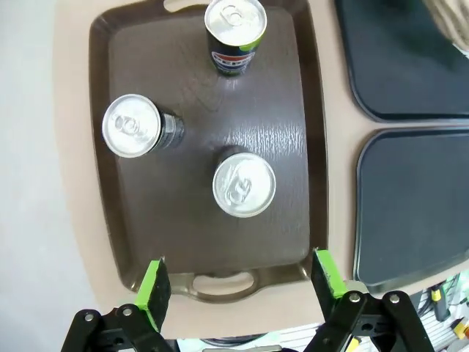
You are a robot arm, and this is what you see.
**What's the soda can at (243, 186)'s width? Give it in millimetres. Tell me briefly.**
Probably around 52 mm.

